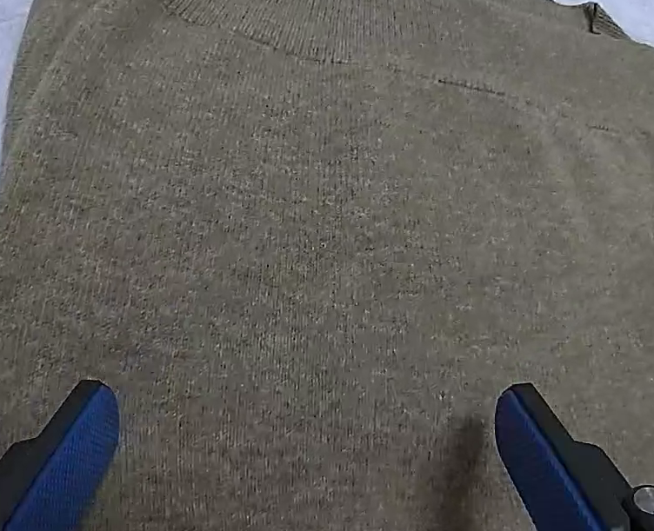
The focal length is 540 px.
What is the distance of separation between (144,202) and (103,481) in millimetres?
73

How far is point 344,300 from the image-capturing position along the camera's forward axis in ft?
0.471

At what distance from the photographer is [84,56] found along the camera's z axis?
0.497ft

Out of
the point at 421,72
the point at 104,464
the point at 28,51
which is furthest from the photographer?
the point at 421,72

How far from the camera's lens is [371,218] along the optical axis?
15.8 centimetres

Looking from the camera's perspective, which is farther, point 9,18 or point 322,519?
point 9,18

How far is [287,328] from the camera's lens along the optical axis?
135 mm

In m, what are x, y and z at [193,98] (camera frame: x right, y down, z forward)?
(-0.041, -0.052, 0.158)

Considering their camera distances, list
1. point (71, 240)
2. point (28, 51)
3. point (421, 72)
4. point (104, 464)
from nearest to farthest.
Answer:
1. point (104, 464)
2. point (71, 240)
3. point (28, 51)
4. point (421, 72)

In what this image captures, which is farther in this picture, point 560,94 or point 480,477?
point 560,94

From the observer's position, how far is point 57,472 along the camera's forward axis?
3.16 inches

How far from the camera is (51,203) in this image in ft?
0.420

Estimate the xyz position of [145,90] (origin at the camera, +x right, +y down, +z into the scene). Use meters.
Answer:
(-0.056, -0.054, 0.154)

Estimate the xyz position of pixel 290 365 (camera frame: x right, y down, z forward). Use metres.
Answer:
(-0.009, 0.025, 0.131)

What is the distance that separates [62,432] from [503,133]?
17.8cm

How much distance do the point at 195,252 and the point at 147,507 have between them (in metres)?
0.065

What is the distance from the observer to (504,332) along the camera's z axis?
15.4 cm

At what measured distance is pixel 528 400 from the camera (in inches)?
4.20

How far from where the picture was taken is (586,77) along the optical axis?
0.236m

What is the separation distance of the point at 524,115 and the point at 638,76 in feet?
0.390

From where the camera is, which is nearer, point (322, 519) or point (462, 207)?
point (322, 519)

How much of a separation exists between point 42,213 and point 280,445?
8.4cm

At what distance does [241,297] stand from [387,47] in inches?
4.81
